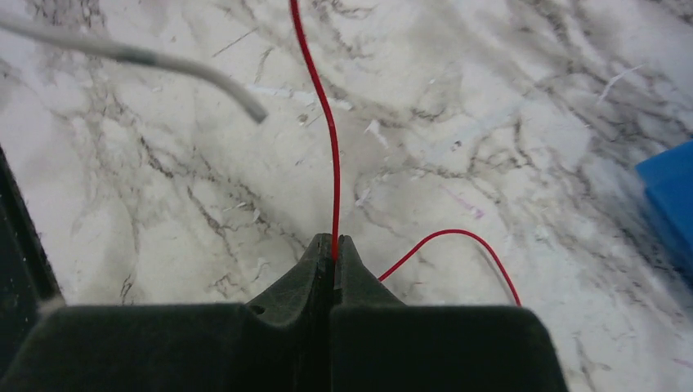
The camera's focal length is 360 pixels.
[request] what is distance between the surface at (x=132, y=106) and the surface at (x=490, y=191)
Tell me briefly.
[reply] Around 19.9 centimeters, point to point.
[request] How far away does the surface at (x=304, y=211) sit from the point where this was shot? Tell me briefly.
[reply] Around 17.9 centimeters.
[request] What's the camera's distance to the surface at (x=78, y=343)? Answer in a sentence.
[reply] I'd estimate 3.2 centimeters.
[request] Say the depth of the surface at (x=132, y=106). Tell me briefly.
[reply] Looks like 19.5 centimeters.
